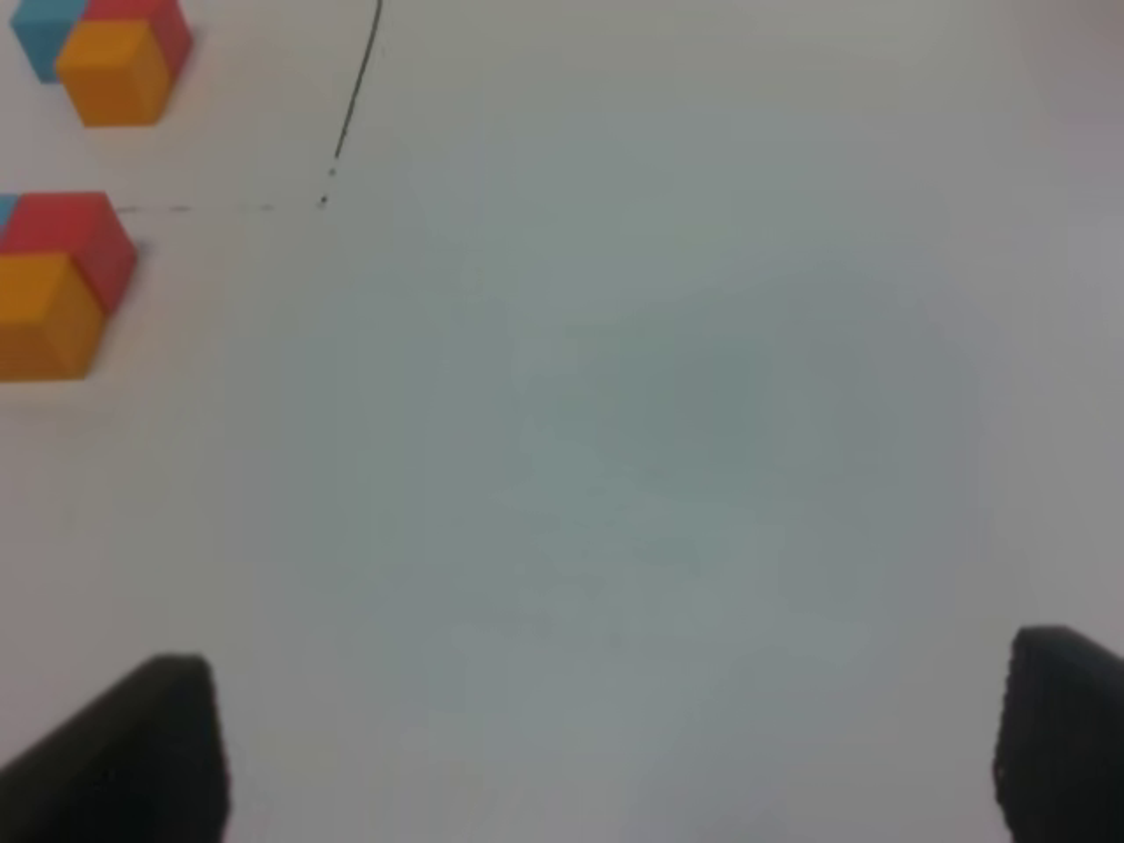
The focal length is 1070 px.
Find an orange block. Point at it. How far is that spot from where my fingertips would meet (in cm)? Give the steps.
Where the fingertips would meet: pixel (588, 689), depth ≈ 12.0 cm
Orange block: pixel (53, 320), depth ≈ 43.7 cm
Forward = object depth - fingertip depth = 43.7 - 12.0 = 31.7 cm
Right of the fingertips ≈ -21.0 cm
Down from the fingertips ≈ -7.2 cm
Total distance = √(forward² + right² + down²) = √(31.7² + (-21.0)² + (-7.2)²) = 38.7 cm
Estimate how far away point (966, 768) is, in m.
0.352
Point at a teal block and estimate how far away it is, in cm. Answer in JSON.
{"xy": [41, 27], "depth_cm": 56.4}
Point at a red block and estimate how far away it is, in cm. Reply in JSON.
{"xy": [76, 223], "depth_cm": 46.2}
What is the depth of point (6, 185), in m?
0.537
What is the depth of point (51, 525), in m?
0.413
